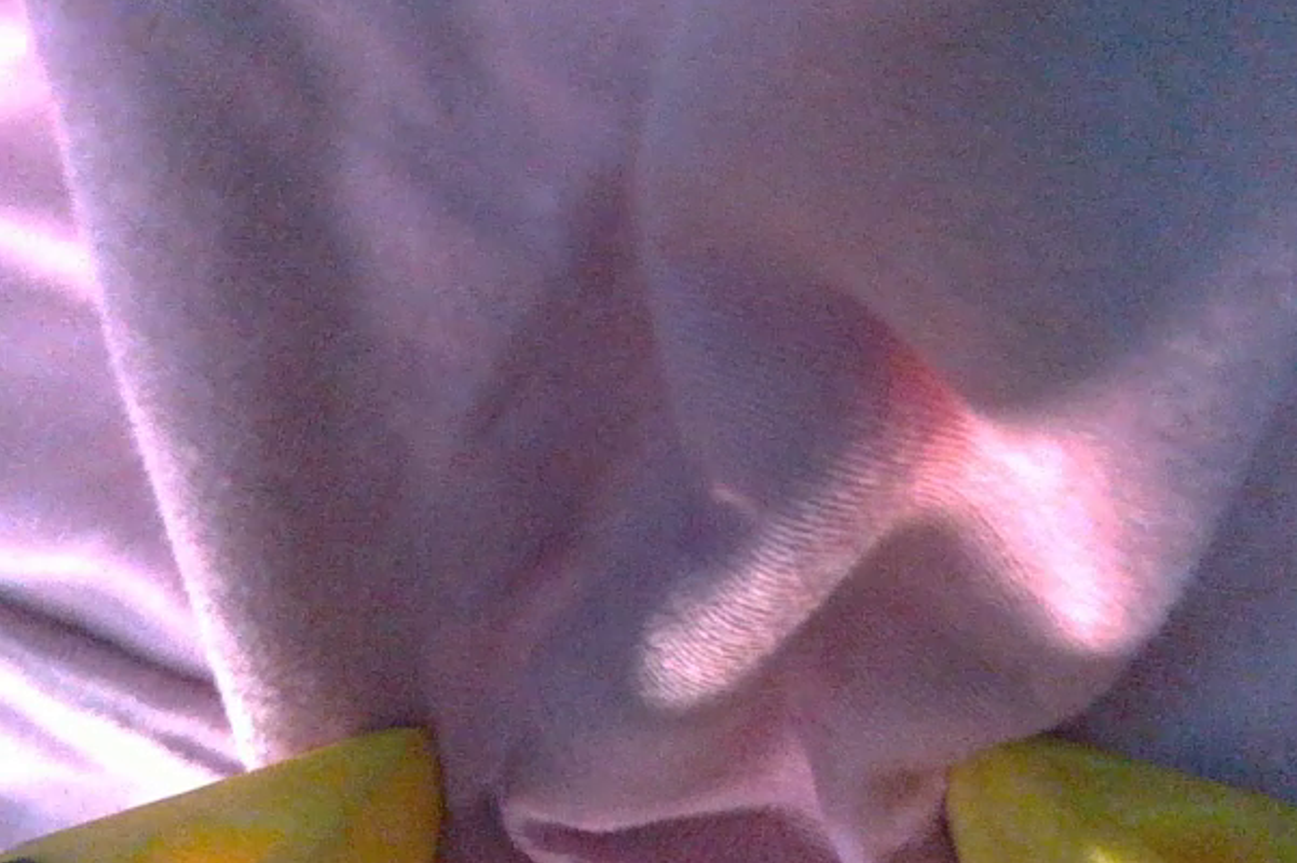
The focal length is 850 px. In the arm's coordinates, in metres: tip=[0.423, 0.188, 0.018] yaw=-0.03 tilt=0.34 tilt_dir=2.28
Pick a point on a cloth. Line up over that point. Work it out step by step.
Cloth: at (726, 644)
Spot straight below the gripper: (697, 771)
Offset right in the image ≈ 0.005 m
Offset up in the image ≈ 0.020 m
Image right, in the arm's axes = (cos(yaw), sin(yaw)) = (cos(-0.03), sin(-0.03)) = (1.000, -0.030)
Image up, in the arm's axes = (-sin(yaw), cos(yaw)) = (0.030, 1.000)
Move = offset right × image right + offset up × image up = 0.005 × (1.000, -0.030) + 0.020 × (0.030, 1.000) = (0.006, 0.020) m
Goal = tip + move = (0.423, 0.188) + (0.006, 0.020) = (0.429, 0.208) m
Length of the move = √(0.006² + 0.020²) = 0.021 m
Lined up before moving (within 0.02 m)? 0.021 ≥ 0.02, so no
